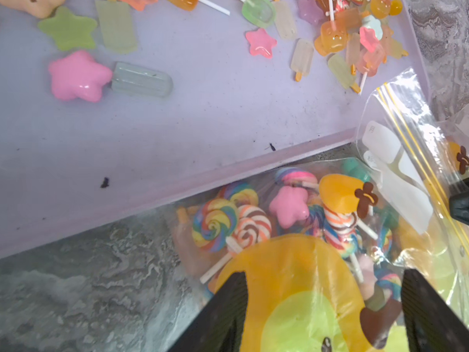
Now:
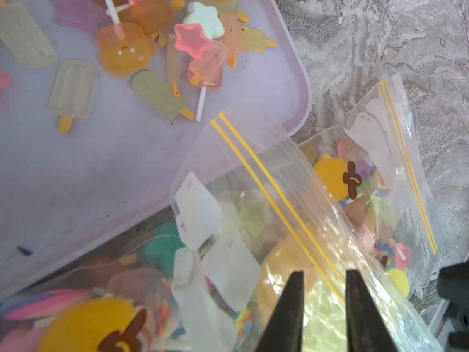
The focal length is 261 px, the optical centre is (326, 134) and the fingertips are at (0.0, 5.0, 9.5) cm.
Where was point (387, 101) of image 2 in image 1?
out of view
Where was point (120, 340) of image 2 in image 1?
[364, 193]
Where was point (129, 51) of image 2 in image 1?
[338, 38]
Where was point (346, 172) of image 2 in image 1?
[459, 153]
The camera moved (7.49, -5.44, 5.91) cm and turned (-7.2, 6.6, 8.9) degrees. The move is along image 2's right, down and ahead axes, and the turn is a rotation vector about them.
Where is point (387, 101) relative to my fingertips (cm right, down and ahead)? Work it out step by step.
In image 1: out of view, so can't triangulate
Depth ≈ 23.0 cm
Right of the camera ≈ 5.5 cm
Down from the camera ≈ -2.7 cm
From the fingertips = (right, down, depth) - fingertips = (5.5, -2.7, 23.0) - (0.0, 5.0, 9.5) = (5.5, -7.7, 13.5) cm
Would the fingertips close on that exact spot? no
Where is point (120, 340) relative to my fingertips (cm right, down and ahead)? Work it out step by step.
In image 1: (364, 193)
Lens distortion: small
Corrected for the turn = (364, 193) rotated by (7.2, -6.6, -8.9) degrees = (339, 155)
Disparity in x = 339 - 120 = 219 px
Pixels from centre = 339 - 326 = 13 px
Depth = (focal length × move right - pixels from centre × move ahead) / disparity = (261 × 7.49 - 13 × 5.91) / 219 = (1954.89 - 76.83) / 219 = 1878.06 / 219 = 8.6 cm
Right of the camera ≈ -6.8 cm
Down from the camera ≈ 6.3 cm
From the fingertips = (right, down, depth) - fingertips = (-6.8, 6.3, 8.6) - (0.0, 5.0, 9.5) = (-6.8, 1.3, -0.9) cm
Would the fingertips close on that exact spot? no
